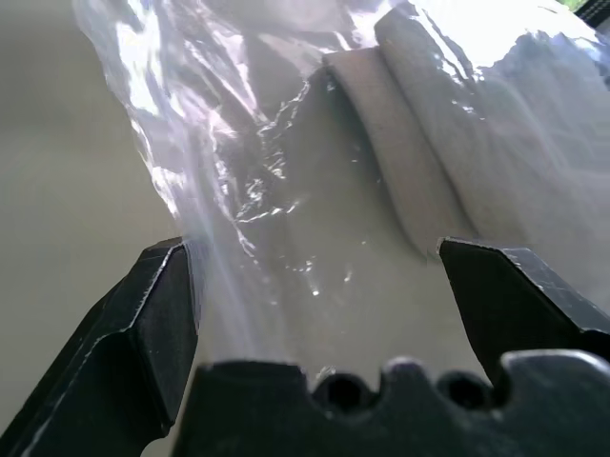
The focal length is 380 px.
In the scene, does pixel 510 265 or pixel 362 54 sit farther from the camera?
pixel 362 54

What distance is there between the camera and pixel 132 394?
0.205ft

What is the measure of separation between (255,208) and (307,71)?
95 millimetres

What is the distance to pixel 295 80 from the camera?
188 mm

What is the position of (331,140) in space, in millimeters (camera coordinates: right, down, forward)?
(15, -42, 179)

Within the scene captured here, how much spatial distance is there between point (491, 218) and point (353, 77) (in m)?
0.088

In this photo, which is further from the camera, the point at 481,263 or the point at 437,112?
the point at 437,112

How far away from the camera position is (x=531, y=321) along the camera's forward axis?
67mm

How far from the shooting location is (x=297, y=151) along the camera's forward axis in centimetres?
17.0

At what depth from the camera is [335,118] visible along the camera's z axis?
0.596ft

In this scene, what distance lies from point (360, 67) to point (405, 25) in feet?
0.117

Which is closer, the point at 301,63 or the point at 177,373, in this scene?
the point at 177,373

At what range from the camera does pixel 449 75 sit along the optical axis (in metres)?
0.175

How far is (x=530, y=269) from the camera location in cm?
6.9

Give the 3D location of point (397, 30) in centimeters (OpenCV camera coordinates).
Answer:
(4.9, -9.8, 18.7)

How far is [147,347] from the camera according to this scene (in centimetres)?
6.1

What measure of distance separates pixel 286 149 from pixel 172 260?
10.1cm

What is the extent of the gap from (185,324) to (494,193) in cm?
13.3

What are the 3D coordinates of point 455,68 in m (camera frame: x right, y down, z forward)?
(0.073, -0.075, 0.176)

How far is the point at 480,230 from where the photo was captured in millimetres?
155
